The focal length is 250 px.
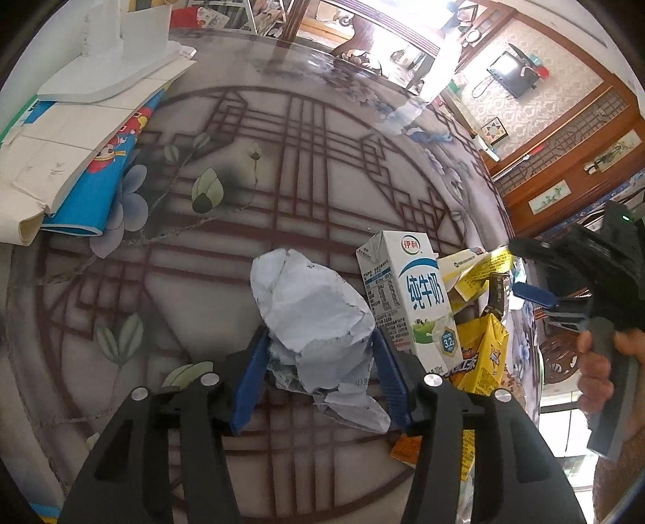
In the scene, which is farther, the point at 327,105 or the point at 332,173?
the point at 327,105

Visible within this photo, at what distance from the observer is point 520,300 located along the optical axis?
279 mm

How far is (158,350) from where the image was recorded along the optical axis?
11.7 centimetres

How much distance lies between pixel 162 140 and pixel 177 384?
0.193 meters

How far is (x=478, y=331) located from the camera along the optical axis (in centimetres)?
16.7

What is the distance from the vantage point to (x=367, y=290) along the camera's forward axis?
183 millimetres

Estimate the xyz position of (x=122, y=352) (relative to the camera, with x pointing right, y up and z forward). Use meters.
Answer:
(-0.119, -0.048, 0.106)

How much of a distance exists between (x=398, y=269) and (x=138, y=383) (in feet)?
0.591

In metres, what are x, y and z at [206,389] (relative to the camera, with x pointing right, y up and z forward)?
(-0.037, -0.037, 0.065)

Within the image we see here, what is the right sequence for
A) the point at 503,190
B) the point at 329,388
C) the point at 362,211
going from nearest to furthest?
1. the point at 329,388
2. the point at 362,211
3. the point at 503,190

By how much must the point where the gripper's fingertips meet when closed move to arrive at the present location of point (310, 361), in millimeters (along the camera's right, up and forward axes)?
(-5, -4, -28)

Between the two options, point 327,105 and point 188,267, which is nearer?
point 188,267

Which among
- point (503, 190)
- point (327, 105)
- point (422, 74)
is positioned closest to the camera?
point (327, 105)

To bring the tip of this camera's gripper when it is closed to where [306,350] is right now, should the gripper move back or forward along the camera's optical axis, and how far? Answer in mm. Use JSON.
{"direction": "back", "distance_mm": 30}

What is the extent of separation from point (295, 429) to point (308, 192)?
179 mm

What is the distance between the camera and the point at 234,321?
143 millimetres

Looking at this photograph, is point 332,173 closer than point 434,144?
Yes

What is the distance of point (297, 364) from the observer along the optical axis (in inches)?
4.06

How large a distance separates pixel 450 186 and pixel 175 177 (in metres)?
0.350

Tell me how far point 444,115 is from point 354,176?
44.0 cm

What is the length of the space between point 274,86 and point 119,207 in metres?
0.234

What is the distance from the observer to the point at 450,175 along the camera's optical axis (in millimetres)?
337

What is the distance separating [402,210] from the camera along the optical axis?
0.245m

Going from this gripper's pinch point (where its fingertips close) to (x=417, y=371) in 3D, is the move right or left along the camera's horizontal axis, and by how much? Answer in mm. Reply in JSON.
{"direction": "right", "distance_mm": 34}

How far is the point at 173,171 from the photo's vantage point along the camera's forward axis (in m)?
0.156

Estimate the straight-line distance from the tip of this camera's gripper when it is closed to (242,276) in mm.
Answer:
65

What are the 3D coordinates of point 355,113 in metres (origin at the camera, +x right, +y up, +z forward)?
(0.045, 0.214, 0.285)
